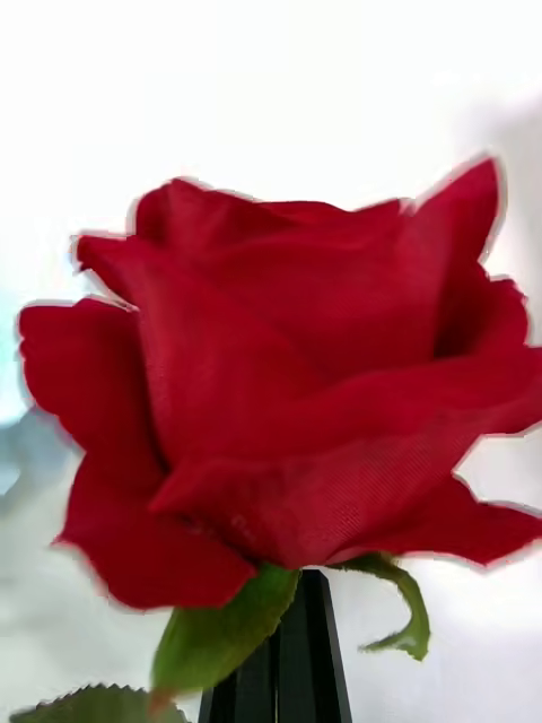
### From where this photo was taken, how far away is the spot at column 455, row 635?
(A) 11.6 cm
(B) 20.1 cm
(A)

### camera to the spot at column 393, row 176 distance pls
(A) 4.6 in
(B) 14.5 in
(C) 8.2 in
(A)

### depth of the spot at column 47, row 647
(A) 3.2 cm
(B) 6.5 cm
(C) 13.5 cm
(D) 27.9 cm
(C)

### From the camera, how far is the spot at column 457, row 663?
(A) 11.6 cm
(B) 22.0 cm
(A)

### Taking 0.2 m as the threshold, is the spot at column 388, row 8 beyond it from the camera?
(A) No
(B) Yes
(A)

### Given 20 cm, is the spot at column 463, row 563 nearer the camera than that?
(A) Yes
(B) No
(A)

